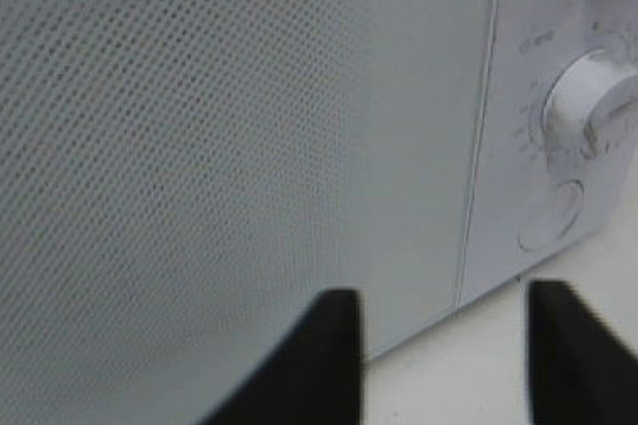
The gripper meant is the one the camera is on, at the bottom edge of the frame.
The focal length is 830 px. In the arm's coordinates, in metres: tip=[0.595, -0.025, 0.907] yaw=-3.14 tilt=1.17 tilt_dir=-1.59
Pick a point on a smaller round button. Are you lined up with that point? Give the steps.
Smaller round button: pixel (554, 215)
Going straight down, the gripper lands: below the picture
Error right in the picture ≈ 0.056 m
Error up in the picture ≈ 0.180 m
Picture right, in the arm's axes = (cos(yaw), sin(yaw)) = (cos(-3.14), sin(-3.14)) = (-1.000, -0.002)
Picture up, in the arm's axes = (-sin(yaw), cos(yaw)) = (0.002, -1.000)
Move = error right × picture right + error up × picture up = 0.056 × (-1.000, -0.002) + 0.180 × (0.002, -1.000) = (-0.056, -0.180) m
New position = tip + move = (0.595, -0.025) + (-0.056, -0.180) = (0.539, -0.205) m
Length of the move = √((-0.056)² + (-0.180)²) = 0.189 m
Lined up (within 0.02 m)? 0.189 ≥ 0.02, so no
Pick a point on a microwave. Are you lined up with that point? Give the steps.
Microwave: pixel (238, 68)
Going straight down, the gripper lands: below the picture
Error right in the picture ≈ -0.048 m
Error up in the picture ≈ 0.099 m
Picture right, in the arm's axes = (cos(yaw), sin(yaw)) = (cos(-3.14), sin(-3.14)) = (-1.000, -0.002)
Picture up, in the arm's axes = (-sin(yaw), cos(yaw)) = (0.002, -1.000)
Move = error right × picture right + error up × picture up = -0.048 × (-1.000, -0.002) + 0.099 × (0.002, -1.000) = (0.048, -0.099) m
New position = tip + move = (0.595, -0.025) + (0.048, -0.099) = (0.643, -0.124) m
Length of the move = √(0.048² + (-0.099)²) = 0.110 m
Lined up (within 0.02 m)? 0.110 ≥ 0.02, so no
